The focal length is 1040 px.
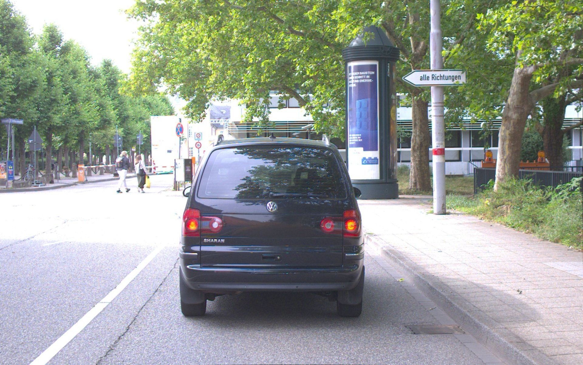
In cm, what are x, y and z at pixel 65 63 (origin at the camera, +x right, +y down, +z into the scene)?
(-1352, -693, 6284)

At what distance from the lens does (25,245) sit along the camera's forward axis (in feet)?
57.4

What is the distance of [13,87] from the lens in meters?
48.6

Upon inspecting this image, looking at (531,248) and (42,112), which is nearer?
(531,248)

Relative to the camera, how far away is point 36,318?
32.4ft

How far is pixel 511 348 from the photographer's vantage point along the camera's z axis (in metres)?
8.00

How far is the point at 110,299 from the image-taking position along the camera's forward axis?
11.3 meters

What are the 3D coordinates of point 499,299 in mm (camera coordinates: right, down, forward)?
(2086, 1191, 10325)

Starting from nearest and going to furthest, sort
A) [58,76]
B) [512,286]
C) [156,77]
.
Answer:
[512,286] → [156,77] → [58,76]

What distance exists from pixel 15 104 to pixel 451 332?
4800 cm

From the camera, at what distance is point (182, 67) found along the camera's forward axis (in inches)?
1919

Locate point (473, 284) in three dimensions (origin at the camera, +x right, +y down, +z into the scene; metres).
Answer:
(2.03, 1.16, 11.51)

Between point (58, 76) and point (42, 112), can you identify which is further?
point (58, 76)

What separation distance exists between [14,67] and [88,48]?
27.0 metres

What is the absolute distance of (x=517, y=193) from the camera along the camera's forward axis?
2167cm

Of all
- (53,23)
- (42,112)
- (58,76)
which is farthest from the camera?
(53,23)

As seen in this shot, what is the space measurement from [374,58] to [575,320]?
70.4 feet

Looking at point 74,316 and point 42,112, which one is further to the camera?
point 42,112

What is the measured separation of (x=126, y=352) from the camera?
8371mm

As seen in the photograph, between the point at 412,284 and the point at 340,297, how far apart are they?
3997mm

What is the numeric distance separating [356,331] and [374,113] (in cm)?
2087

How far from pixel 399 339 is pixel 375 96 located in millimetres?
21401

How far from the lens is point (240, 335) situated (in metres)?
9.23
